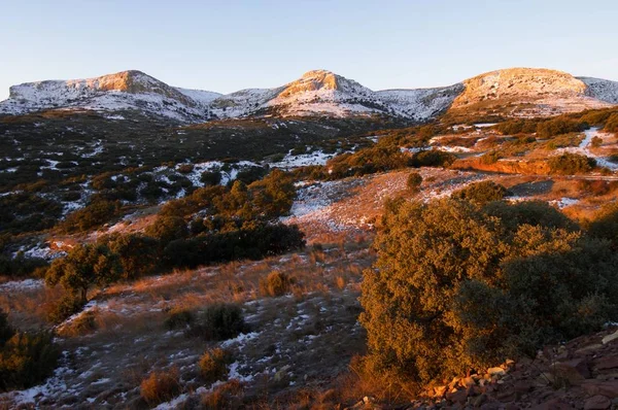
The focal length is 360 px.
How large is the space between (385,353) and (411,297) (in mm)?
874

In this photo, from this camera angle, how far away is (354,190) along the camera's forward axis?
2541cm

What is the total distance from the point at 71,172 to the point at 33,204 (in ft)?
38.1

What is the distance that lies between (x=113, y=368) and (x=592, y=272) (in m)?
8.33

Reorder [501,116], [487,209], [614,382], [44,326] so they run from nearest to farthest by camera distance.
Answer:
1. [614,382]
2. [487,209]
3. [44,326]
4. [501,116]

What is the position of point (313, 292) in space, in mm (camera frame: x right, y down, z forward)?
(128, 2406, 10055)

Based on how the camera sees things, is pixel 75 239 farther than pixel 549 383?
Yes

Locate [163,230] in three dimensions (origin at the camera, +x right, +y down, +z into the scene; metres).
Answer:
(-7.58, 1.31, 18.92)

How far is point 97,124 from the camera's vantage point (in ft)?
257

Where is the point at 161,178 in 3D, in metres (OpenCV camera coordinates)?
(-15.36, -2.73, 37.78)

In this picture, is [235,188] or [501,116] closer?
[235,188]

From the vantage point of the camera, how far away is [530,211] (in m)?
6.71

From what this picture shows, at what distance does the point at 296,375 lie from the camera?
20.4 feet

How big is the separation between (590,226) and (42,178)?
46780mm

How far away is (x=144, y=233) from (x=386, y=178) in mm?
16028

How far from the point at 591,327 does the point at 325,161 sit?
1677 inches

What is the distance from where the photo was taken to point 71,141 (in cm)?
5919

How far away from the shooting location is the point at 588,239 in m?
5.96

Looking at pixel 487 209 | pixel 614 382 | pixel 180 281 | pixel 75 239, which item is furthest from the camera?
pixel 75 239

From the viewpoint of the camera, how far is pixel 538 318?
478 centimetres

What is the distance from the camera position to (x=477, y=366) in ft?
15.0

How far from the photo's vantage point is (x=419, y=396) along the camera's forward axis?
472 centimetres

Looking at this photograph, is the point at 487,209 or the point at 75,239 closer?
the point at 487,209
